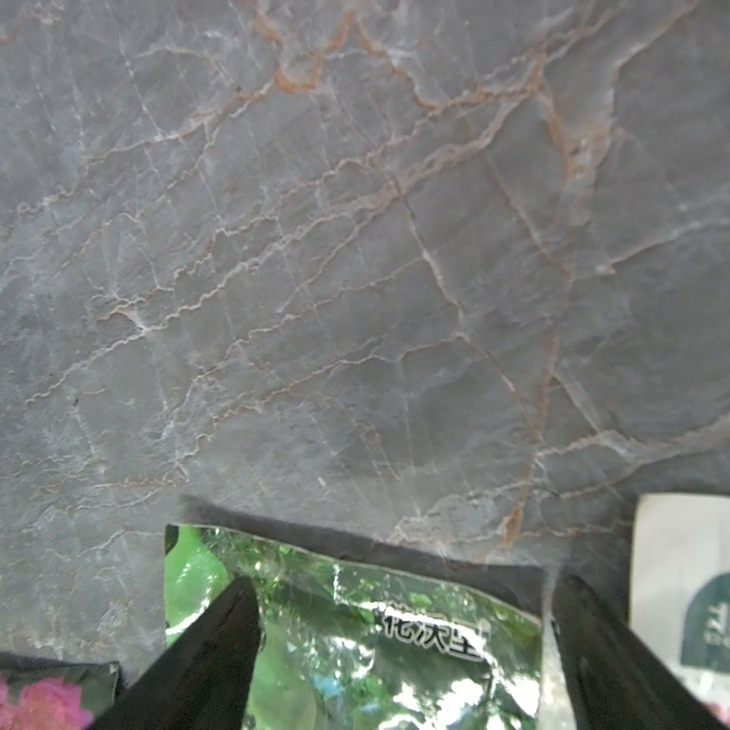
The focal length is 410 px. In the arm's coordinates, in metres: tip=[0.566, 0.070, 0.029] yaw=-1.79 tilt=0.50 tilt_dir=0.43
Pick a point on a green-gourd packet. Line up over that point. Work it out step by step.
Green-gourd packet: at (386, 650)
Going straight down, the gripper lands at: (428, 564)
Error right in the picture ≈ -0.011 m
Error up in the picture ≈ -0.025 m
Picture right, in the arm's axes = (cos(yaw), sin(yaw)) = (cos(-1.79), sin(-1.79)) = (-0.217, -0.976)
Picture up, in the arm's axes = (-sin(yaw), cos(yaw)) = (0.976, -0.217)
Move = error right * picture right + error up * picture up = -0.011 * (-0.217, -0.976) + (-0.025) * (0.976, -0.217) = (-0.022, 0.016) m
Goal = tip + move = (0.566, 0.070) + (-0.022, 0.016) = (0.544, 0.086) m
Distance to move = sqrt((-0.022)^2 + 0.016^2) = 0.027 m
Lined up already (within 0.02 m)? 0.027 >= 0.02, so no
